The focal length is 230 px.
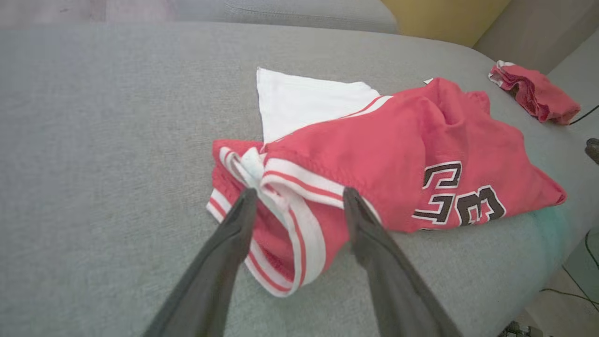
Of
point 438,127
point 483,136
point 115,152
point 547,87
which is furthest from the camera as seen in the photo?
point 547,87

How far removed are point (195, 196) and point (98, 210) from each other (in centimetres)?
5.9

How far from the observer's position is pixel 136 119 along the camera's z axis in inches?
7.23

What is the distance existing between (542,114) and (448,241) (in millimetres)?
404

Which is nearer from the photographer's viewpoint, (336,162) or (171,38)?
(336,162)

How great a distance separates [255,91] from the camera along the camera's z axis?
0.234m

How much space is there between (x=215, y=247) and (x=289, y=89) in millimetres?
208

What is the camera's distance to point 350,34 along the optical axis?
38.7 centimetres

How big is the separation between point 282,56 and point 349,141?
188mm

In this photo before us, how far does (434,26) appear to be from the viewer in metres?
0.647

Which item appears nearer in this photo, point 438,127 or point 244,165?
point 244,165

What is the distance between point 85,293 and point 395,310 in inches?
6.27

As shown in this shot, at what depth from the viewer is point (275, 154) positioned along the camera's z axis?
12.3 cm

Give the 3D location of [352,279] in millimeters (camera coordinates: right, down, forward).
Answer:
(38, 74, 165)

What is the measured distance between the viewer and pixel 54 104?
17.6 cm

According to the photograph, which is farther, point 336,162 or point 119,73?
point 119,73

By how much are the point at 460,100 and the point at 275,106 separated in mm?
206

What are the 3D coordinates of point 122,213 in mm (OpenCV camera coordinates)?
(-115, 23, 145)

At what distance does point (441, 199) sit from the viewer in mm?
192

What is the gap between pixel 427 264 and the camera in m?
0.190

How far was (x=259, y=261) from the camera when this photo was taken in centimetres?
14.1

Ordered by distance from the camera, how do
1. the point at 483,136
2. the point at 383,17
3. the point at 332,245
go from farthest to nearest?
the point at 383,17 > the point at 483,136 > the point at 332,245

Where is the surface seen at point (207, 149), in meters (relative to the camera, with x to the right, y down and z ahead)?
(-0.074, -0.024, 0.184)
